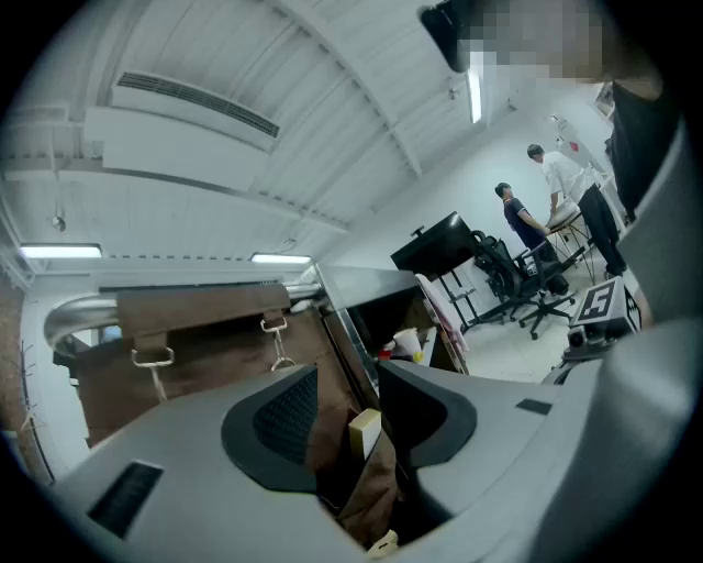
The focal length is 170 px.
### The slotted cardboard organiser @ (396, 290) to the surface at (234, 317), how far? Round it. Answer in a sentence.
I can't spot any slotted cardboard organiser.

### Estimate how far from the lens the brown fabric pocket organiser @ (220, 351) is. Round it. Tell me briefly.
0.12 metres or so.

